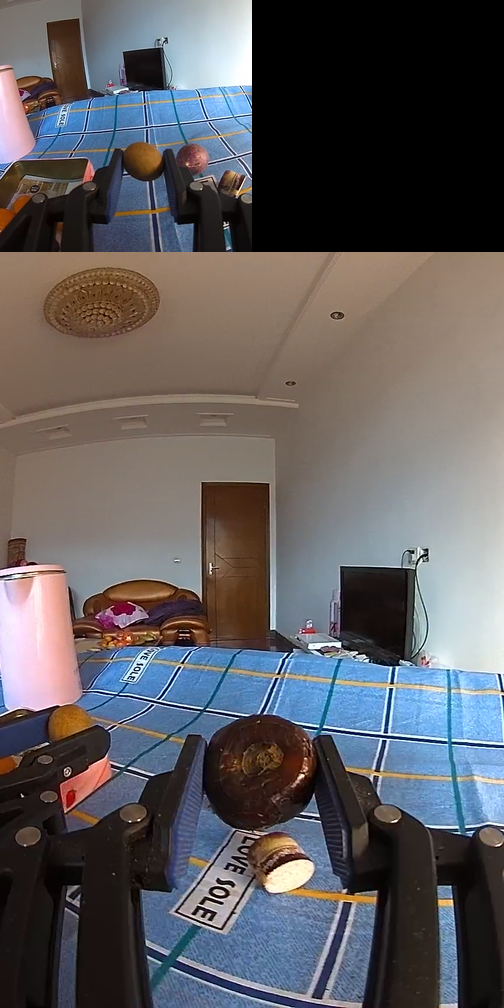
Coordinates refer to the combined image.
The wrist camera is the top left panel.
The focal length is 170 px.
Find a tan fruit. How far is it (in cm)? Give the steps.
Pixel: (143, 161)
Edges: (123, 161), (163, 161)
Apparent span = 163 - 123 = 40 px
Physical span ≈ 2.6 cm
Depth = focal length * physical span / apparent span = 170 * 2.6 / 40 = 11.1 cm
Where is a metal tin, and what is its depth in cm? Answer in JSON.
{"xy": [50, 166], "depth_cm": 23.3}
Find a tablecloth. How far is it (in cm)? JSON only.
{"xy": [203, 112], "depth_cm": 42.7}
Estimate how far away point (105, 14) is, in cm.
271.2
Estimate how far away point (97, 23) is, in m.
3.09
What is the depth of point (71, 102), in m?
0.48
